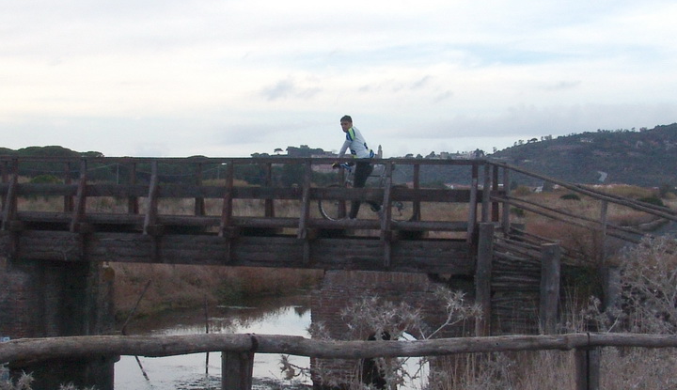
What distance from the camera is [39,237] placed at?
1474 centimetres

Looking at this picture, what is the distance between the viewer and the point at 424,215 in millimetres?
37807

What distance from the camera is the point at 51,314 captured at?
15.2 metres

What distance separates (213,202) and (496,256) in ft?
101

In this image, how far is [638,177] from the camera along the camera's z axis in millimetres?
65814

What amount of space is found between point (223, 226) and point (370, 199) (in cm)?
236

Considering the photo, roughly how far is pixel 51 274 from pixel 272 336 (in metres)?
11.6

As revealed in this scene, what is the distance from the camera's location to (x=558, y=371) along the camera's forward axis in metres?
7.41

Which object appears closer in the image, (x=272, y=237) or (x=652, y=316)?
(x=652, y=316)

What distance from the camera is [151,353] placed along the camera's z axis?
459cm

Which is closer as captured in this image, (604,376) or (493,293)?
(604,376)

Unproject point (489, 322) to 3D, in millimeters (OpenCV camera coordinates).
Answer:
(2036, 1725, 11675)

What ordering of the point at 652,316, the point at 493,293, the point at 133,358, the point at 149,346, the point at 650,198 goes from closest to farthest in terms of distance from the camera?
the point at 149,346
the point at 652,316
the point at 493,293
the point at 133,358
the point at 650,198

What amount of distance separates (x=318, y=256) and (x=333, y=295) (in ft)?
2.29

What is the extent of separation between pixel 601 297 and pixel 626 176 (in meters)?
56.6

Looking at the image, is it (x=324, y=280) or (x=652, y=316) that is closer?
(x=652, y=316)

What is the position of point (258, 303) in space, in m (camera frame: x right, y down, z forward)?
(-2.73, 3.68, 29.49)

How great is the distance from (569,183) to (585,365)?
702 cm

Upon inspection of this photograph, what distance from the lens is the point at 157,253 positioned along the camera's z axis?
14106mm

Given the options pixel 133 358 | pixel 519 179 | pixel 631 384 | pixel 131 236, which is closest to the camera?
pixel 631 384

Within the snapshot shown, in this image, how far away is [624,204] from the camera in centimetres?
1151

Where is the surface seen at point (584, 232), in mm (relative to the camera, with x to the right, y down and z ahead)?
(3696, 565, 13004)

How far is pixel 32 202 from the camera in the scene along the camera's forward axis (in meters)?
37.7
